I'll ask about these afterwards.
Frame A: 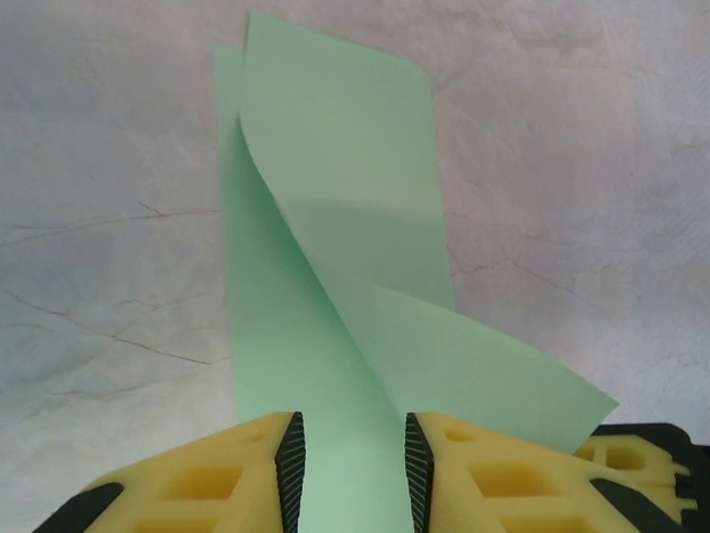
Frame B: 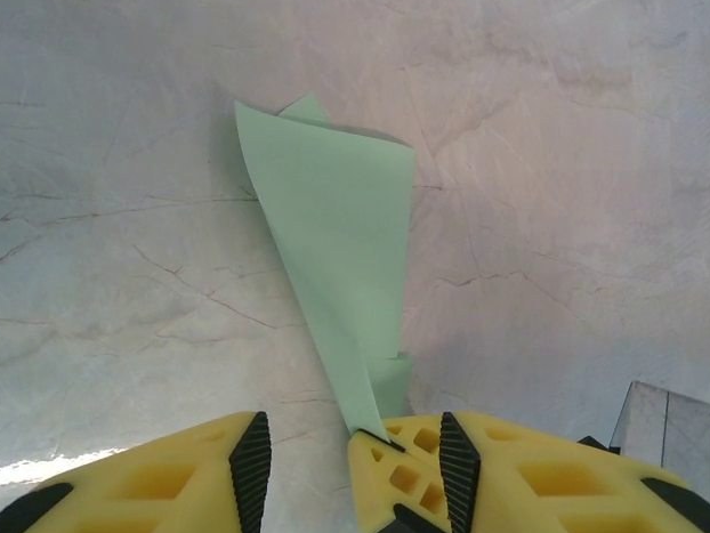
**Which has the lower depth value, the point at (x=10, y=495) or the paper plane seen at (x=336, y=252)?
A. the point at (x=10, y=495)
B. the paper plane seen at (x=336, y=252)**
A

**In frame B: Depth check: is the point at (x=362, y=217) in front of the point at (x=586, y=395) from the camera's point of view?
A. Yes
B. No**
A

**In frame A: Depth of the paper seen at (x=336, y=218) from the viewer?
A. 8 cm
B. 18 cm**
B

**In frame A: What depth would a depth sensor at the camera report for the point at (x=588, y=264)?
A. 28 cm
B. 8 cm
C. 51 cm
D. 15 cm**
A

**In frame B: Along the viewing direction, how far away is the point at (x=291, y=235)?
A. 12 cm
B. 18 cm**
B

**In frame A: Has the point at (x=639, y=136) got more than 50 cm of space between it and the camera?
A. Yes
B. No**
B

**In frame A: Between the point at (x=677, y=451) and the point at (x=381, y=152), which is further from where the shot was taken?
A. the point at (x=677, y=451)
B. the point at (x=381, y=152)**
B

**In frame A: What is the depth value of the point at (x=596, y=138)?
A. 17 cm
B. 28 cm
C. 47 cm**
B

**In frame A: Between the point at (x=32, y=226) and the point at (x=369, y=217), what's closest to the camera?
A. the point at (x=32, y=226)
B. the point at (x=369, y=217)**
A

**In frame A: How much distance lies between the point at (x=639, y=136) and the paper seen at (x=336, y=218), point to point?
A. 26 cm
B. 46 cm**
A

